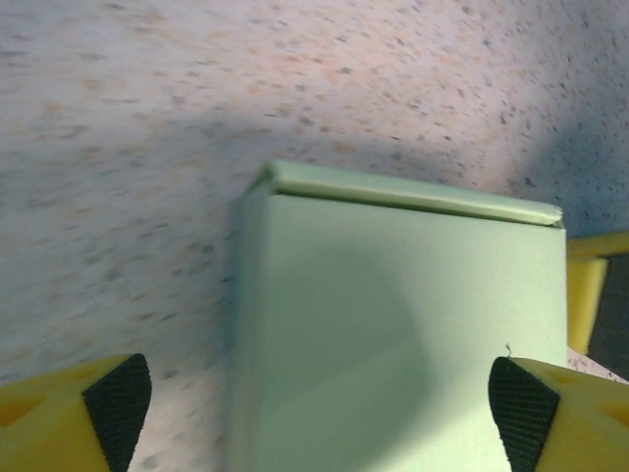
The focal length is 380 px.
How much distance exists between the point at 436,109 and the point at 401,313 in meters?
0.100

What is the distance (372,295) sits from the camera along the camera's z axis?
10.2cm

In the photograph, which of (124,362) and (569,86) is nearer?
(124,362)

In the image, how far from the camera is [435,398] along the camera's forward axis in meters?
0.107

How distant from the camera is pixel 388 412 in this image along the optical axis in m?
0.101

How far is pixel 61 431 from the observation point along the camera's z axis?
65 millimetres

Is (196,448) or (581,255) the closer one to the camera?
(196,448)

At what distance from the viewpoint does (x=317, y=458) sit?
0.093m

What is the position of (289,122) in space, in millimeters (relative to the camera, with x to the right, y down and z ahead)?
(-9, -41, 139)

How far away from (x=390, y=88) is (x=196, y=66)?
7.6 centimetres

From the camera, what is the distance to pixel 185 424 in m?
0.119

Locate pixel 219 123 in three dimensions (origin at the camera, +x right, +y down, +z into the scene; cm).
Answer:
(-3.2, -3.8, 13.0)

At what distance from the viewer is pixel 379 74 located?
6.09 inches

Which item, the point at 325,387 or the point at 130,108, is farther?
the point at 130,108

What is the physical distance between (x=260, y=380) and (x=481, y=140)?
142mm

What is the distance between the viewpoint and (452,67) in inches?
6.63

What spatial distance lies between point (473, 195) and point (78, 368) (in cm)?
11.2
